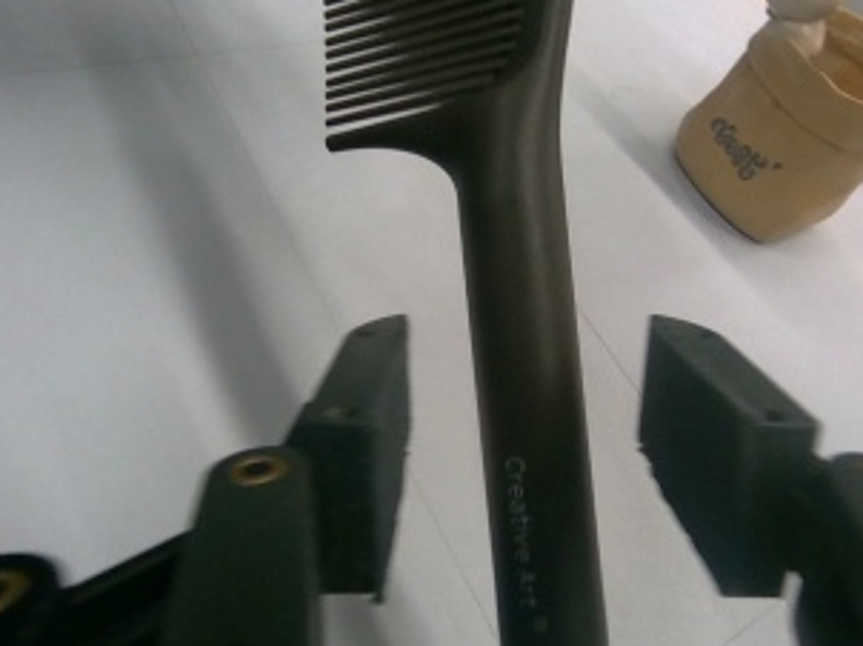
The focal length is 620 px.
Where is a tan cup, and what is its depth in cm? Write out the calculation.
Pixel: (807, 118)
Edges: (741, 58), (862, 179)
Span in pixels = sqrt((862 - 741)**2 + (179 - 58)**2) = 171 px
True span ~ 7.2 cm
Distance = focal length * true span / span in pixels = 620 * 7.2 / 171 = 26.1 cm
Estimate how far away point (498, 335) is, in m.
0.087
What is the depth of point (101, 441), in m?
0.181
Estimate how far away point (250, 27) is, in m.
0.296
